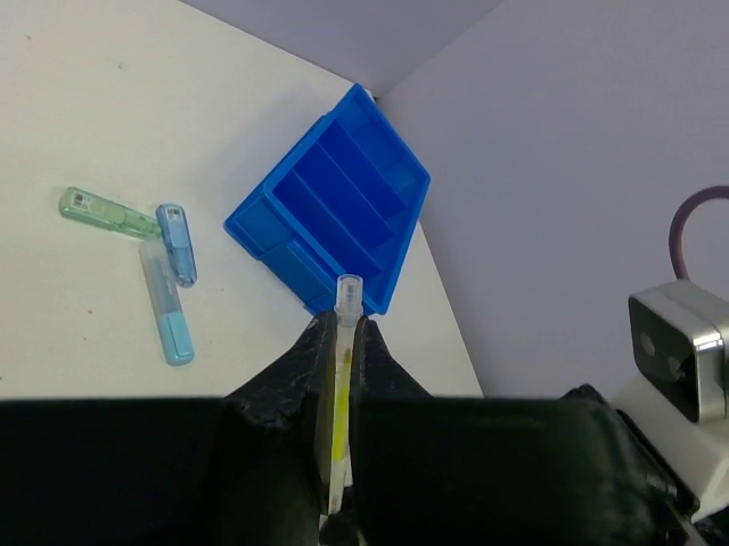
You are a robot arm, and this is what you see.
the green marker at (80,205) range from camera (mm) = 374
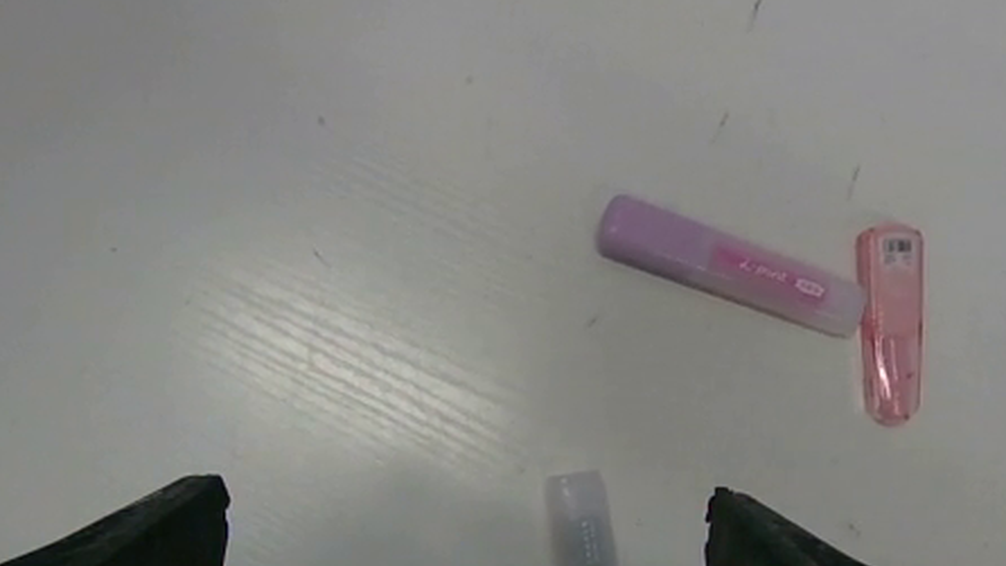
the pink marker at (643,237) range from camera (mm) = 361
